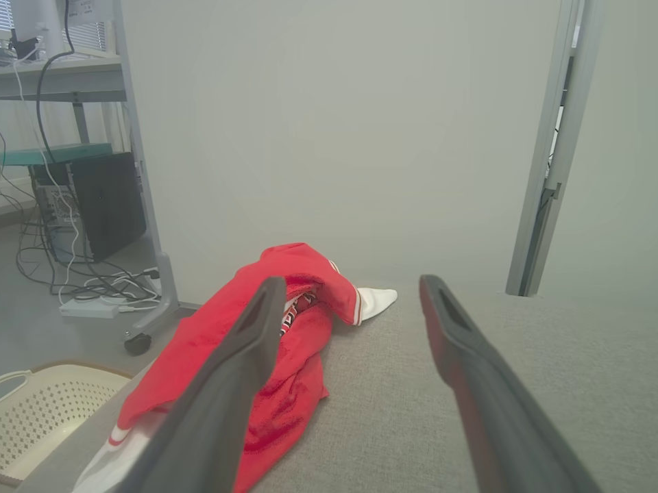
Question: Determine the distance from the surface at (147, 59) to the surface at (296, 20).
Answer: 0.386m

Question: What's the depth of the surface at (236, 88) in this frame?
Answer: 0.771m

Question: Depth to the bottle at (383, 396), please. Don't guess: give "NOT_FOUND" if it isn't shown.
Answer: NOT_FOUND

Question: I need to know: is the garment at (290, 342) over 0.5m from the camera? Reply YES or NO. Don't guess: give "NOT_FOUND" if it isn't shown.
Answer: NO

